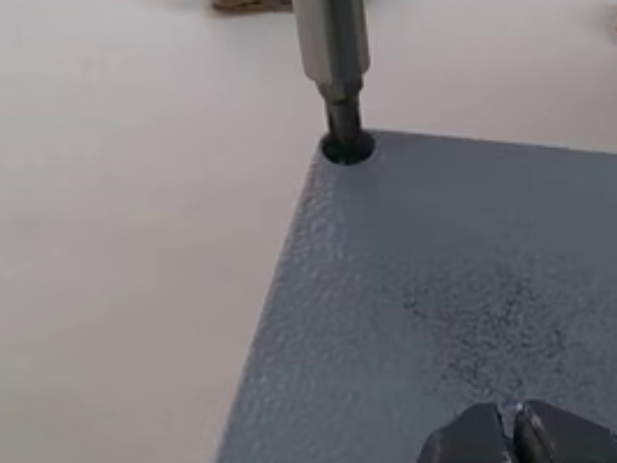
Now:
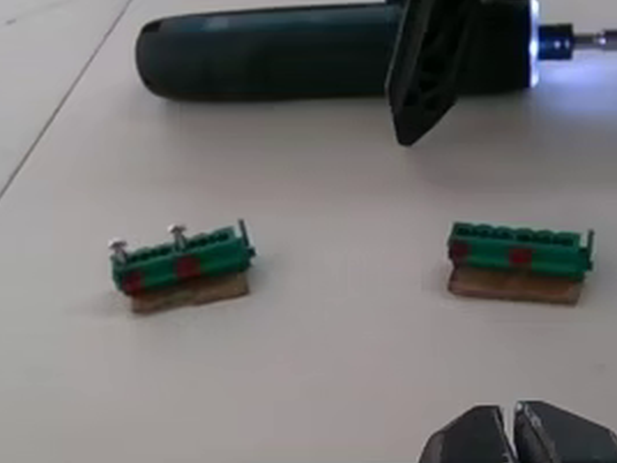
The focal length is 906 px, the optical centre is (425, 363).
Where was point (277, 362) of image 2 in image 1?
[392, 88]
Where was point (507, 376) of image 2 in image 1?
out of view
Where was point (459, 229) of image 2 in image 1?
out of view
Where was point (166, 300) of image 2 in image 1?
out of view
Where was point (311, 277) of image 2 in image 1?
out of view
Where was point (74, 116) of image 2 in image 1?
out of view
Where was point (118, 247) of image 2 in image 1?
out of view
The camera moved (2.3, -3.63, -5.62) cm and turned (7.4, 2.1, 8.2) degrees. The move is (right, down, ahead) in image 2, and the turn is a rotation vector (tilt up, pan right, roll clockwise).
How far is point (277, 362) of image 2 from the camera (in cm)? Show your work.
In image 1: (392, 88)
Lens distortion: small
Without the rotation = (392, 88) rotated by (-7.4, -2.1, -8.2) degrees = (331, 220)
Shift in y = 220 - 362 = -142 px
Pixels from centre = 220 - 363 = -143 px
Depth = (focal length * move down - pixels from centre * move ahead) / shift = (906 * (-3.63) - (-143) * (-5.62)) / (-142) = (-3288.78 - 803.66) / (-142) = -4092.44 / (-142) = 28.8 cm
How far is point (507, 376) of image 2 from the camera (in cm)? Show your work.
In image 1: out of view, so can't triangulate
Estimated depth: about 27.5 cm
